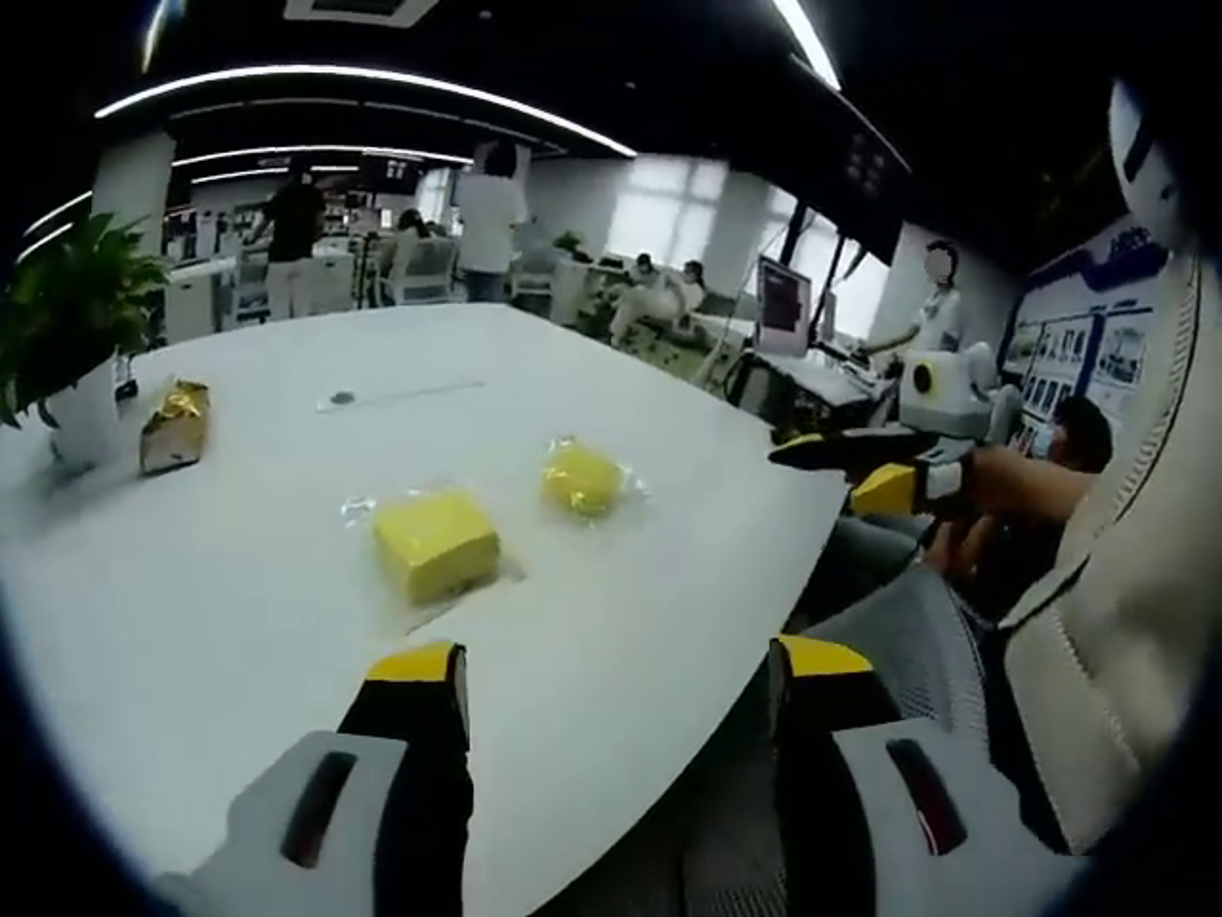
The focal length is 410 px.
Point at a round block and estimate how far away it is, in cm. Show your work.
Position in the image: (583, 478)
Endpoints: (546, 462), (618, 501)
Apparent size = sqrt((618 - 546)**2 + (501 - 462)**2) = 82 px
Actual size ~ 8.7 cm
Depth = focal length * actual size / apparent size = 410 * 8.7 / 82 = 43.5 cm
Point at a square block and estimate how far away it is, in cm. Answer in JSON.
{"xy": [438, 541], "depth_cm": 27.6}
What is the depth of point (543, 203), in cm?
568.9
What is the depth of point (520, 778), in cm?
17.7
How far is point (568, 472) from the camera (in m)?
0.408
